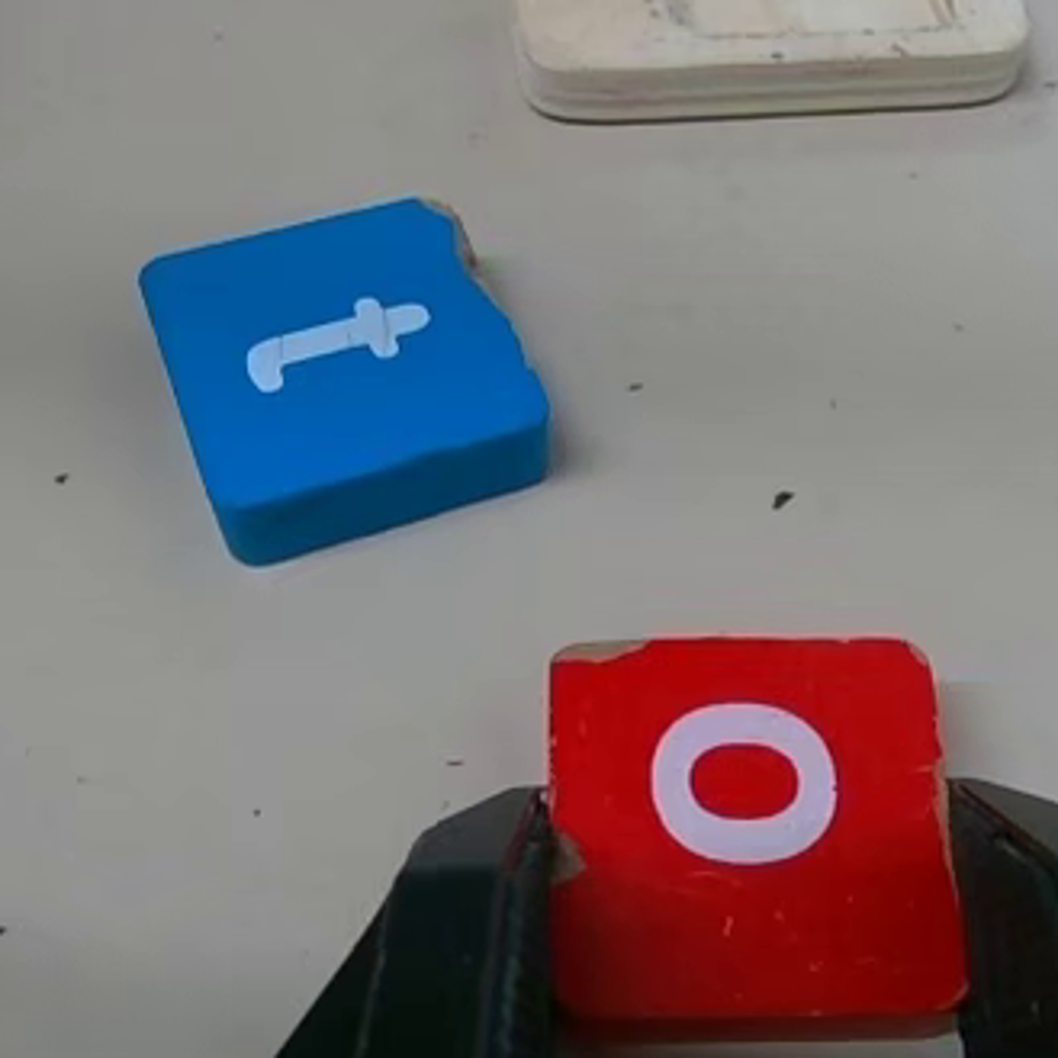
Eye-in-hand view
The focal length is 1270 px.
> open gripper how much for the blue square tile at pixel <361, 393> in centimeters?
approximately 3.1 centimeters
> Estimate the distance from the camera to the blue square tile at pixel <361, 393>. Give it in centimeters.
approximately 11.6 centimeters
